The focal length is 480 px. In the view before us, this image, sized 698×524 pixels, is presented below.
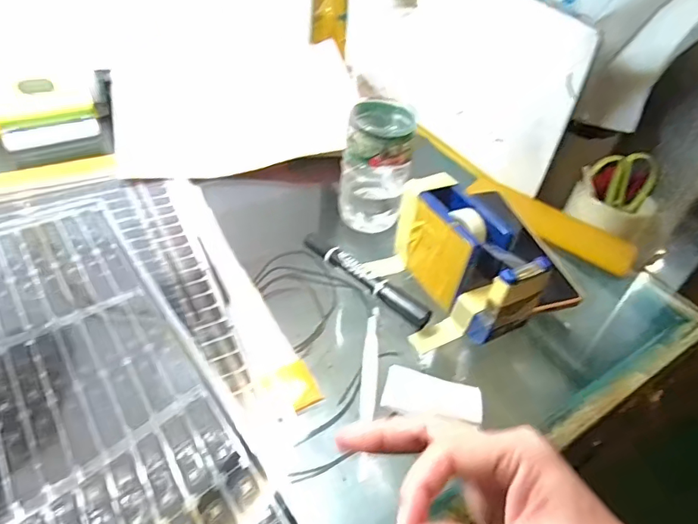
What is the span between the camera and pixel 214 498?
23.8 centimetres

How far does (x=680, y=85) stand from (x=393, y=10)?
350 millimetres

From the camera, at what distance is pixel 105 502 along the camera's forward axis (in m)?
0.26

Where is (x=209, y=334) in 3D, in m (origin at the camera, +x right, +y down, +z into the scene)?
(-0.107, 0.056, 0.367)

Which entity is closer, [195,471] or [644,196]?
[195,471]

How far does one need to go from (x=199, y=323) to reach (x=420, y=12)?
481 millimetres

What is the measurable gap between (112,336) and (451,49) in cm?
49.9

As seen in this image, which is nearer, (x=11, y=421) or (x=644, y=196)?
(x=11, y=421)

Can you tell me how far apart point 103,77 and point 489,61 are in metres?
0.47

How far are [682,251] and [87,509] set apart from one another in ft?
1.78

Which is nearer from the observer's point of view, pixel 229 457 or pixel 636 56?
pixel 229 457

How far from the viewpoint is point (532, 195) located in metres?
0.55

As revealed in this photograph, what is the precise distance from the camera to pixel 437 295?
1.373 feet

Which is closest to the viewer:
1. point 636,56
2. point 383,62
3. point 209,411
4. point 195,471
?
point 195,471

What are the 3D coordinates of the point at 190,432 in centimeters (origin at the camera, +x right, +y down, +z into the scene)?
(-9.1, 9.8, 27.5)

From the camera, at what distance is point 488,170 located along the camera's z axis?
0.60 meters

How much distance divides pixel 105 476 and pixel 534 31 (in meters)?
0.53

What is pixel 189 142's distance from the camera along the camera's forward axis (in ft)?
1.83

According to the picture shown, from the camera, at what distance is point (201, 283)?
1.334 feet

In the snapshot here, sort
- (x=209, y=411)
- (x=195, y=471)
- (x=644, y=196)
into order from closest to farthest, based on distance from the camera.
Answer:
(x=195, y=471), (x=209, y=411), (x=644, y=196)

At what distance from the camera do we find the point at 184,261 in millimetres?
425

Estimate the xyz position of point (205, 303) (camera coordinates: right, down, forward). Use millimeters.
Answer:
(-118, 34, 391)

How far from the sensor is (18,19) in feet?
2.49
